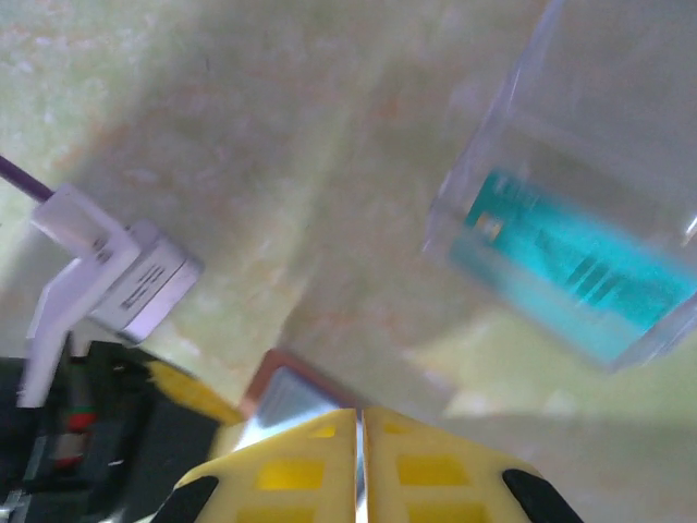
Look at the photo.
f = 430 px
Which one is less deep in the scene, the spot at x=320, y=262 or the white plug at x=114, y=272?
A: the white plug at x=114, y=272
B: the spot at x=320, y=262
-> A
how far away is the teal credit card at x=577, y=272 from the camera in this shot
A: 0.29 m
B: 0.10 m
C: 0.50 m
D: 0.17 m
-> D
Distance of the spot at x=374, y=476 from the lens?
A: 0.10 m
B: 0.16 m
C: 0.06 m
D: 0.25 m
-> C
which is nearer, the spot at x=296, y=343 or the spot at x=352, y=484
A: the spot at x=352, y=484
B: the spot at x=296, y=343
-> A
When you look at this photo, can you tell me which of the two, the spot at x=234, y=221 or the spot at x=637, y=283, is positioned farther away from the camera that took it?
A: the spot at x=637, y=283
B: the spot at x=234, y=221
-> B
